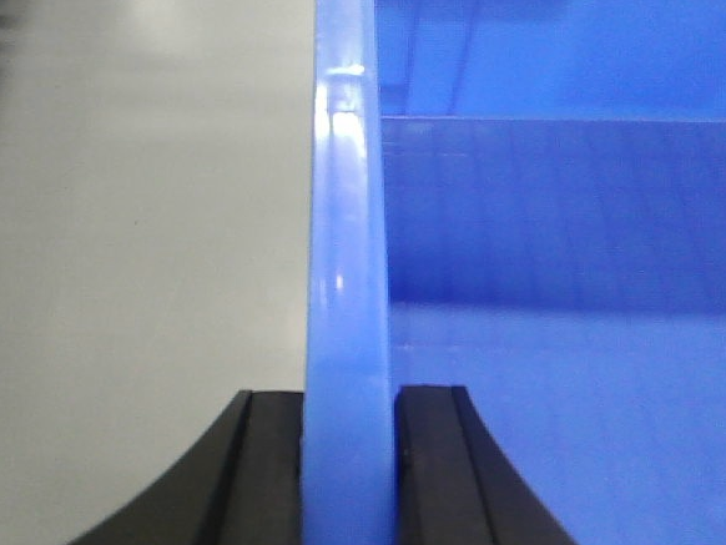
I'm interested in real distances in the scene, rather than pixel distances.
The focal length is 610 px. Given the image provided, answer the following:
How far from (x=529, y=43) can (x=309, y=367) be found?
9.72 inches

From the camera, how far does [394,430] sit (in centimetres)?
10.0

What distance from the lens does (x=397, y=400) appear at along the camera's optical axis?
107 mm

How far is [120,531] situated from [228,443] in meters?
0.023

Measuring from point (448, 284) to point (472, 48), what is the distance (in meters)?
0.115

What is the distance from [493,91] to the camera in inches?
12.59

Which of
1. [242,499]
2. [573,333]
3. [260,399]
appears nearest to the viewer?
[242,499]

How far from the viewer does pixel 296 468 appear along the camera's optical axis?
9.2 centimetres

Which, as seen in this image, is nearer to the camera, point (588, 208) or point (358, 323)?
point (358, 323)

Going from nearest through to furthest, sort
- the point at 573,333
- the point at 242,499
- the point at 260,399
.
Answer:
1. the point at 242,499
2. the point at 260,399
3. the point at 573,333

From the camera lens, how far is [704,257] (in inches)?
12.71

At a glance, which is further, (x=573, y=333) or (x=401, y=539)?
(x=573, y=333)

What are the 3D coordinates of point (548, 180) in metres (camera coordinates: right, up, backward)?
(0.094, 0.047, -0.316)

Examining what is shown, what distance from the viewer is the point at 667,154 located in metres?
0.341

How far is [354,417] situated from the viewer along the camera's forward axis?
9.7 cm

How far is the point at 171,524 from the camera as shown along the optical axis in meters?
0.073

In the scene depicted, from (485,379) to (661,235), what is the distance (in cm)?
12.5

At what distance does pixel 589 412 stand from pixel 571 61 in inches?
6.66

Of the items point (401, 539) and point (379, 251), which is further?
point (379, 251)

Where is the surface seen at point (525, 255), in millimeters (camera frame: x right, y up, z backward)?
(80, 9, -306)

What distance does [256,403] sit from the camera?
10.4 cm

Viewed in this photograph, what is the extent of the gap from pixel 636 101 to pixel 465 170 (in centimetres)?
9.9

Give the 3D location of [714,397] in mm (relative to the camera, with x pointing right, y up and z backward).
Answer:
(158, -56, -290)
